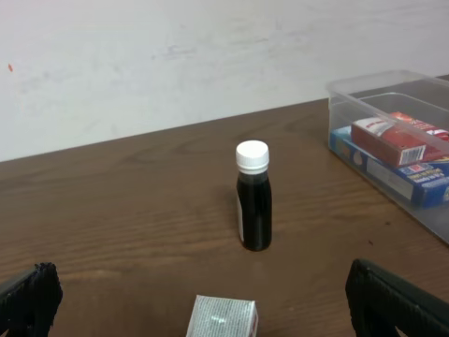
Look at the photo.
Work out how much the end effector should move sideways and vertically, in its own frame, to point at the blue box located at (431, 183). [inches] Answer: Right 9.1 in / down 2.7 in
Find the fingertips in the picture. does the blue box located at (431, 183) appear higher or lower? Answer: Higher
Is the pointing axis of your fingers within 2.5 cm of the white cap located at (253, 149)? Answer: No
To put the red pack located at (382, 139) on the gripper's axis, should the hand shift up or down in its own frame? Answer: Down
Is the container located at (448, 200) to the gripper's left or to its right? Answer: Right
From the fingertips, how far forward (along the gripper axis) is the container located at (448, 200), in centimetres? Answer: 16.9 cm
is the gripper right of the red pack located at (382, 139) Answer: No
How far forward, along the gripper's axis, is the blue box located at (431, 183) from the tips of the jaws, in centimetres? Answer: 18.8 cm
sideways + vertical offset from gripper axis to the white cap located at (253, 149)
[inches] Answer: Right 2.1 in / down 1.3 in
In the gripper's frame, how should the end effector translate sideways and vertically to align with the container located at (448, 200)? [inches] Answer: Right 9.3 in / down 3.1 in
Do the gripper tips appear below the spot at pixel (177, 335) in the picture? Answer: No
